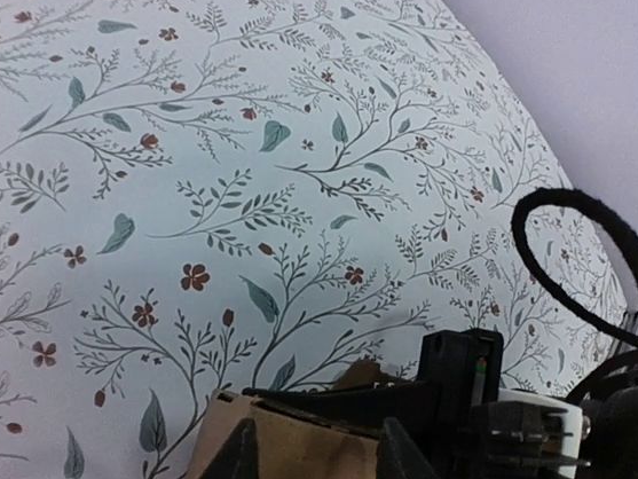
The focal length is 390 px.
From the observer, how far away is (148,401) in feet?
0.566

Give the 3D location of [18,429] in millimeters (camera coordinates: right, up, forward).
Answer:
(-146, -92, 135)

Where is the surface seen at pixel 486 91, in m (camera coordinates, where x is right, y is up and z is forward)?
(0.228, 0.202, 0.474)

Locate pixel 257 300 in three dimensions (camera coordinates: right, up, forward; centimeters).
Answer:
(-3.6, -3.5, 22.1)

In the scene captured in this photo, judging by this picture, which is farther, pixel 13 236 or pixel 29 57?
pixel 29 57

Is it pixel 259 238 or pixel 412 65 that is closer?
pixel 259 238

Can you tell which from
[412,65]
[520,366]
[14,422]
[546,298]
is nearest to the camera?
[14,422]

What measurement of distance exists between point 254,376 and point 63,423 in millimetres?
106

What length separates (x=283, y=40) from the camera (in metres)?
0.323

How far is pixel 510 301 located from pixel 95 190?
13.33 inches

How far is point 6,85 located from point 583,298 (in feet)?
1.958

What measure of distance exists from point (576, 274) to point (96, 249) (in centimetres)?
49.0

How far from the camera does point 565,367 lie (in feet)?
1.088

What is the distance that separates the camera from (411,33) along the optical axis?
44.2 cm

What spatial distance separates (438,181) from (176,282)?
9.52 inches

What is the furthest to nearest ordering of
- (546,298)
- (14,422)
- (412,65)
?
(412,65), (546,298), (14,422)

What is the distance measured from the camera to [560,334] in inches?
13.65

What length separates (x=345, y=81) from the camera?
33.7cm

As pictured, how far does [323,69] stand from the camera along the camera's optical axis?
33.0 centimetres

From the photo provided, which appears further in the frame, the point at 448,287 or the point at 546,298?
the point at 546,298

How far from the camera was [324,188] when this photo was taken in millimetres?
275

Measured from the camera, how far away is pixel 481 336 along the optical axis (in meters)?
0.147

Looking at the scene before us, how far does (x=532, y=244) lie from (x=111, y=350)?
394 millimetres
